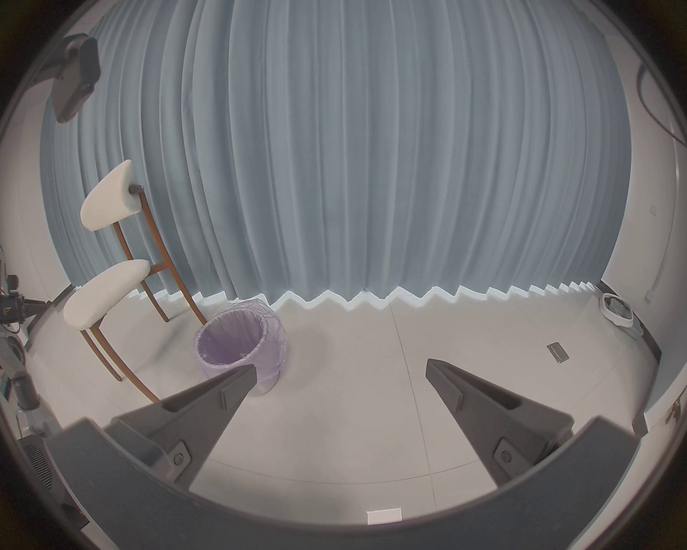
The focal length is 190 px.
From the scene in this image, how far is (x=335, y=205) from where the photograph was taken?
703 mm

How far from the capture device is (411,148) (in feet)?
1.836

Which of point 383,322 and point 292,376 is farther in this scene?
point 383,322

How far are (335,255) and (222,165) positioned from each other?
0.620m

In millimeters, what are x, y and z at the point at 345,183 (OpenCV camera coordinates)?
(9, -321, 614)

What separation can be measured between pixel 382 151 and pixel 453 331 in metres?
0.760

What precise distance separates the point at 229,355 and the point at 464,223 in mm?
1018

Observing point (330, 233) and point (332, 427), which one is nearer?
point (332, 427)

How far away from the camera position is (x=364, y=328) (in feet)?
2.497

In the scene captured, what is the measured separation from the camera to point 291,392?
54.0 centimetres

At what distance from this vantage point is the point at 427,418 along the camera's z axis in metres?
0.440

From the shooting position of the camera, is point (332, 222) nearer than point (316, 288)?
Yes

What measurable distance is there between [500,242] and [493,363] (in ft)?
1.764

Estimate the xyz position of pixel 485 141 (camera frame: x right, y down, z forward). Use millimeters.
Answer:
(532, -500, 489)

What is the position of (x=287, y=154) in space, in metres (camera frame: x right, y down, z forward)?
(-0.194, -0.420, 0.566)

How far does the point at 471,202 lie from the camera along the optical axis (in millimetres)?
632

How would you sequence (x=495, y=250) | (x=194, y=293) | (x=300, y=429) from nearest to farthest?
(x=300, y=429) → (x=495, y=250) → (x=194, y=293)

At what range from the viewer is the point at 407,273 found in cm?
88.4

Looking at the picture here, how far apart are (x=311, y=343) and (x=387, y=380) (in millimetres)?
321

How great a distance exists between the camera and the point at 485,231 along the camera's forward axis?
68.4 centimetres

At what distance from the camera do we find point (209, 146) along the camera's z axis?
535mm

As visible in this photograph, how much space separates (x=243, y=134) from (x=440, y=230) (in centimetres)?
84.5

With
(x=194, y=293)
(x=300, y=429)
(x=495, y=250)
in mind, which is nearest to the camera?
(x=300, y=429)
